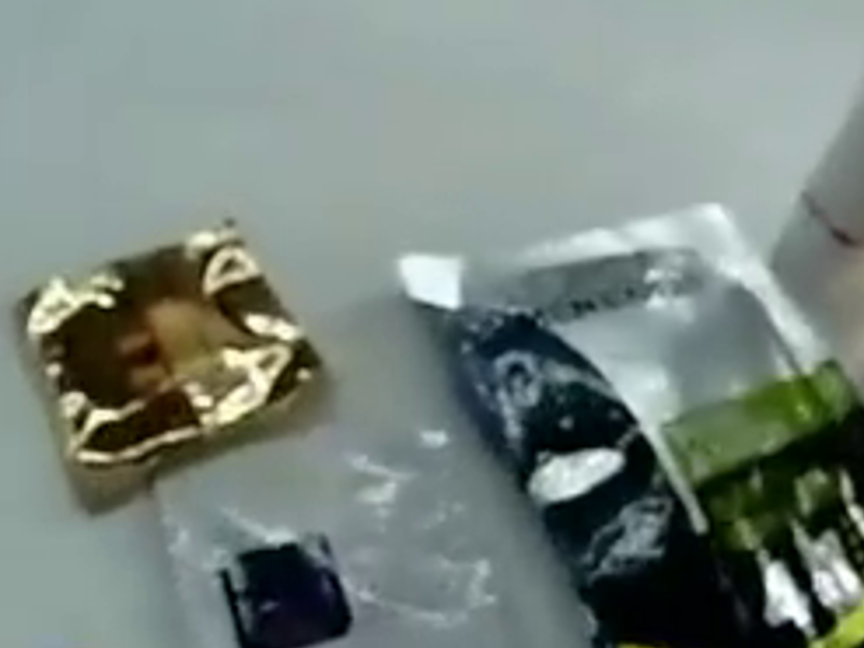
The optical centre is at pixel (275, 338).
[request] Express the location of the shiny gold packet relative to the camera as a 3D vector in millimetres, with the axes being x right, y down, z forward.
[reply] (-39, 2, 172)
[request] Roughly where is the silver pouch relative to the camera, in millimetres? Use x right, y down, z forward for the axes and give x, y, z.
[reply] (82, -19, 194)
